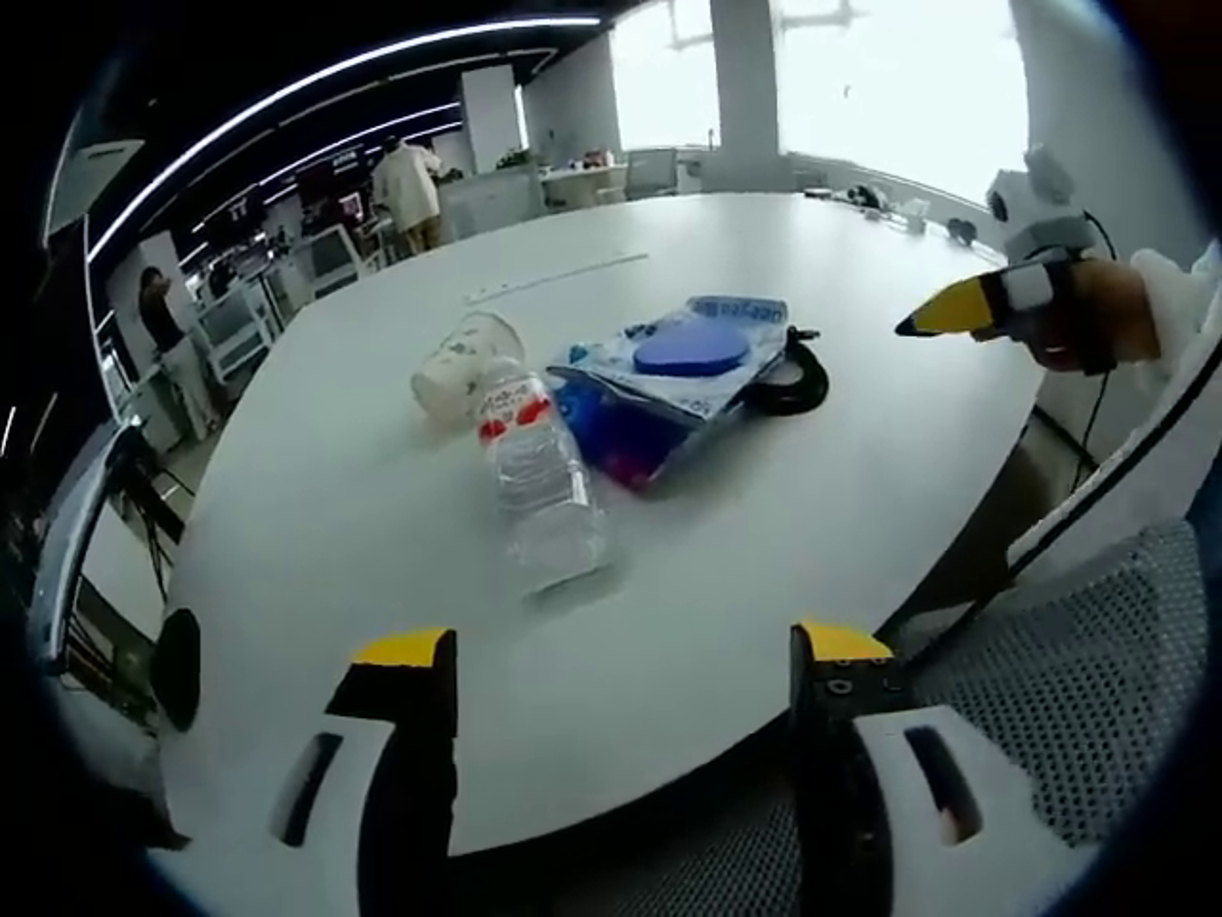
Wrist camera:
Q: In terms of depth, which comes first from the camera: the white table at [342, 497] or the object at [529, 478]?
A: the object at [529, 478]
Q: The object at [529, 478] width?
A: 1.7 inches
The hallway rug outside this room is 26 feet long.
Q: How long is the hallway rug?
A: 26 feet
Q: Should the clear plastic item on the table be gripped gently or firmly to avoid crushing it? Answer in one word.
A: Gently
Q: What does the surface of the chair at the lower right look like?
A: It is a grey mesh covered in many tiny holes.
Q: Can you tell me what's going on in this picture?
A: A fisheye view of an office shows a gripper with yellow-tipped jaws facing a white table that holds a few everyday items, with people in the background.
